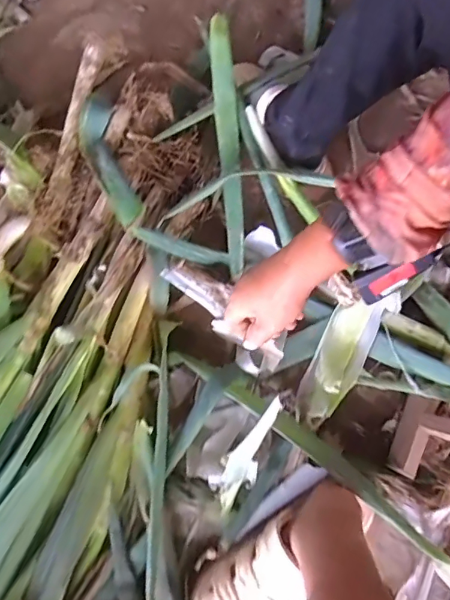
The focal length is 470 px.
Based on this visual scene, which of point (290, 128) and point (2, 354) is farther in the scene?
point (290, 128)

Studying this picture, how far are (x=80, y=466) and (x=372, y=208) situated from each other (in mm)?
469

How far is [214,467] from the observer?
61.2 centimetres

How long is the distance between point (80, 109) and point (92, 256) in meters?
0.215

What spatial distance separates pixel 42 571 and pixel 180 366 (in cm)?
27.9

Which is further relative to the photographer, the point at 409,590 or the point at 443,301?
the point at 443,301

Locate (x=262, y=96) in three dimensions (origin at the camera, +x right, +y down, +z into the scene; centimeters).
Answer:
(5.7, -30.8, 69.3)

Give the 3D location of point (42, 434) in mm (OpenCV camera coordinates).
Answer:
(-211, 155, 565)

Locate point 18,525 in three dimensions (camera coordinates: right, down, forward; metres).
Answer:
(-0.226, 0.246, 0.540)

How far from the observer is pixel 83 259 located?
628 mm

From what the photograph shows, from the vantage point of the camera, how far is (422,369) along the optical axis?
24.43 inches

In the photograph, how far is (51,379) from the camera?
57.9 cm

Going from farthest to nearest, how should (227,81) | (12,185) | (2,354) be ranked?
(227,81), (12,185), (2,354)

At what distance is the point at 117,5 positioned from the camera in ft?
3.003

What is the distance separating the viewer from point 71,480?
58.9 centimetres

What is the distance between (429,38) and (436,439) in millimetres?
480

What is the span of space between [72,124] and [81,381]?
0.357 metres

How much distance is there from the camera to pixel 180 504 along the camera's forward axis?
0.615m

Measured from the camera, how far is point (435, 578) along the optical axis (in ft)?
1.950

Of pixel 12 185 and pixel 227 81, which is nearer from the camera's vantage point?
pixel 12 185

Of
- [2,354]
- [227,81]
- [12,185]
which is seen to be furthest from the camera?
[227,81]

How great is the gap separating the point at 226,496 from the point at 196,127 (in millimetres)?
524

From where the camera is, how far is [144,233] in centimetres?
64.3
